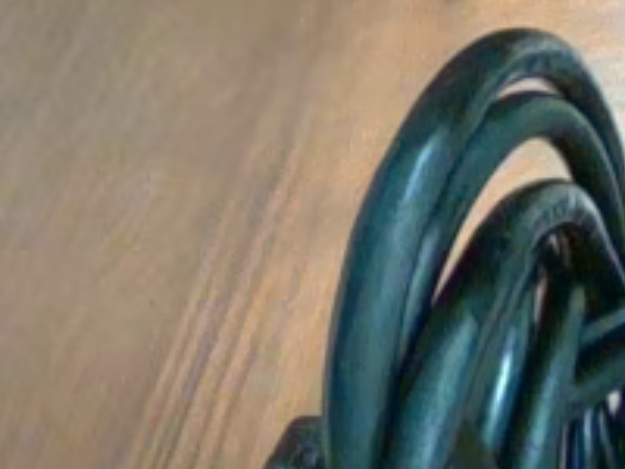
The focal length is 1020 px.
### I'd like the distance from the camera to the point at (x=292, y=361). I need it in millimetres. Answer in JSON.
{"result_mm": 439}

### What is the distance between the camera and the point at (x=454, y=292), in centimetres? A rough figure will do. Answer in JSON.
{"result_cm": 9}

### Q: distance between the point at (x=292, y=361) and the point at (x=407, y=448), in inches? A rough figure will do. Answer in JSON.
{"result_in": 14}

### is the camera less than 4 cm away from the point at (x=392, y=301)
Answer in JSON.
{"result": false}

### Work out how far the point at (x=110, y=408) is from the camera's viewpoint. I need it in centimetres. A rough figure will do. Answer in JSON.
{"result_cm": 44}

